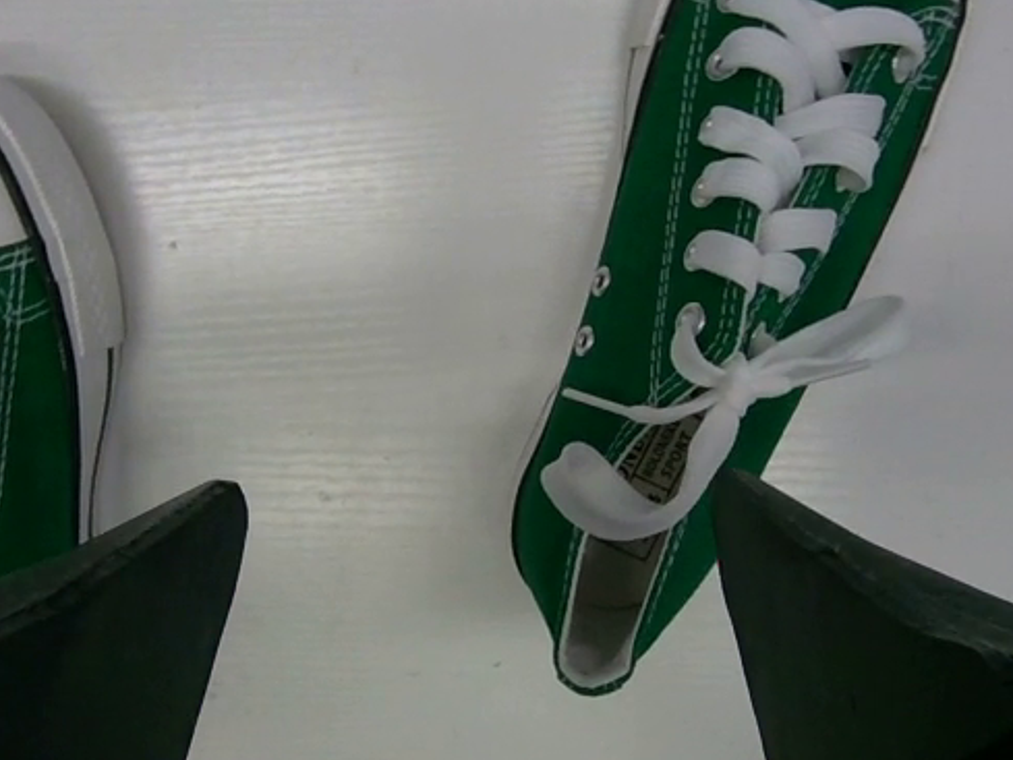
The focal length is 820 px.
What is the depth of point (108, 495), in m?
0.287
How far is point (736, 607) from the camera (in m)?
0.137
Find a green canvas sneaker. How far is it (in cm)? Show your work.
Position in the image: (794, 48)
Edges: (604, 247), (899, 322)
Apparent size = √((899 - 604)² + (322 - 247)²) = 304 px
Actual size ≈ 8.0 cm
Distance = focal length × actual size / apparent size = 820 × 8.0 / 304 = 21.6 cm
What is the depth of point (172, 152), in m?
0.265
